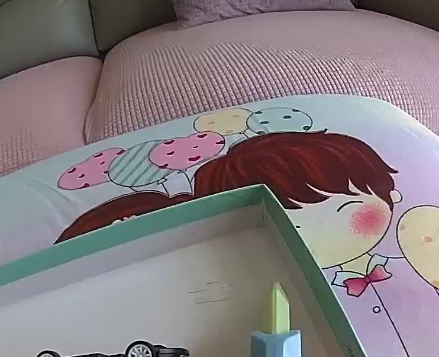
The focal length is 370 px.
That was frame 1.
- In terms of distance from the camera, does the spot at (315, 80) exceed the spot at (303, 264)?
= yes
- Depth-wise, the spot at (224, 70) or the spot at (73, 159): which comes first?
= spot at (73, 159)
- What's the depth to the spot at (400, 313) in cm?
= 15.5
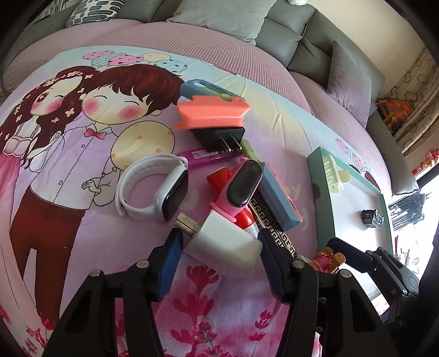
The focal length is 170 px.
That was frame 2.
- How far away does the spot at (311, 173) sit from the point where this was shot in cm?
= 21.7
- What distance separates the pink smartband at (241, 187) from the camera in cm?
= 11.2
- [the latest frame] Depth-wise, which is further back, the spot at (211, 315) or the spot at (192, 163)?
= spot at (192, 163)
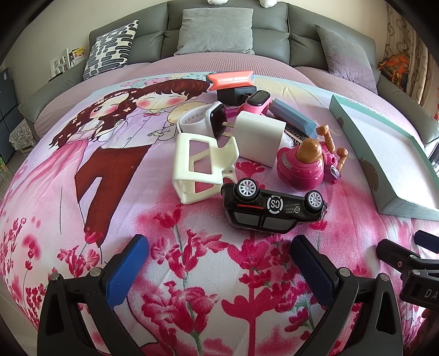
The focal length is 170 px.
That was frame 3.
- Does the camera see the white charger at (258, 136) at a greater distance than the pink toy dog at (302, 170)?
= yes
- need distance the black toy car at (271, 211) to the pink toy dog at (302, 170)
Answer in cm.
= 4.1
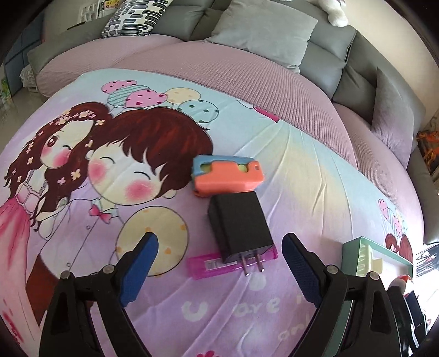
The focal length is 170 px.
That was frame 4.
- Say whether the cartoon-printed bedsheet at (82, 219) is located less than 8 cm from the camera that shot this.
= no
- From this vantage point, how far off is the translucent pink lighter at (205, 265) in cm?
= 12.5
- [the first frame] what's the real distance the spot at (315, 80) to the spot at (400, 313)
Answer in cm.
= 34.2
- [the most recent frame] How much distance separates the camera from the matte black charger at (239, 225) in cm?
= 12.3
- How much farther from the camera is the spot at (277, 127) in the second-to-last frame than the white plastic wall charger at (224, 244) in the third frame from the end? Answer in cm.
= 2.9
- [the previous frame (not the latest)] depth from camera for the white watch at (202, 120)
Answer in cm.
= 15.5
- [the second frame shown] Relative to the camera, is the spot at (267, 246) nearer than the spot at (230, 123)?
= yes
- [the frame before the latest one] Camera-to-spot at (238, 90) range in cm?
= 19.6
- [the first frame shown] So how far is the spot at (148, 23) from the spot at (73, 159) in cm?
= 60.7
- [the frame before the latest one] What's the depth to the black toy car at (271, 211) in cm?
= 9.3
